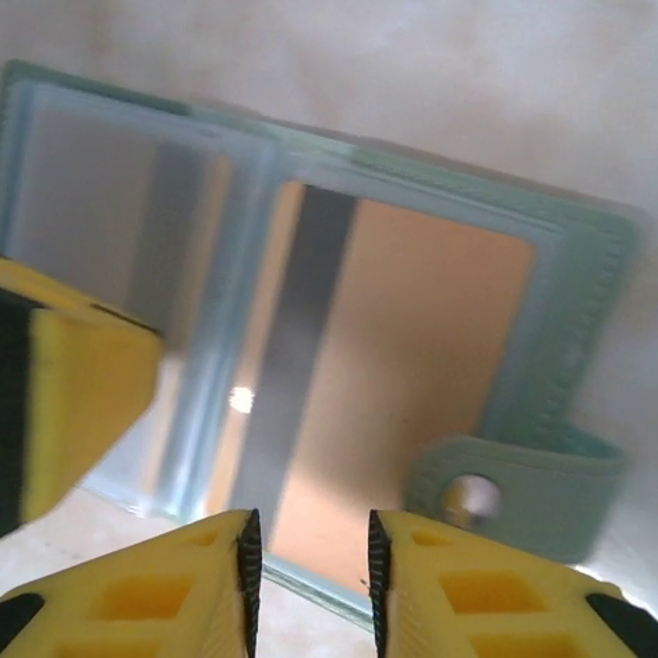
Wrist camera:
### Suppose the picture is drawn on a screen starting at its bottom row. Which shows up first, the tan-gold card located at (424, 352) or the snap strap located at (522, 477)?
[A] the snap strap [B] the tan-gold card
[A]

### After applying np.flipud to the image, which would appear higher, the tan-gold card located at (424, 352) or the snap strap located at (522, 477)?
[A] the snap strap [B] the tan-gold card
[A]

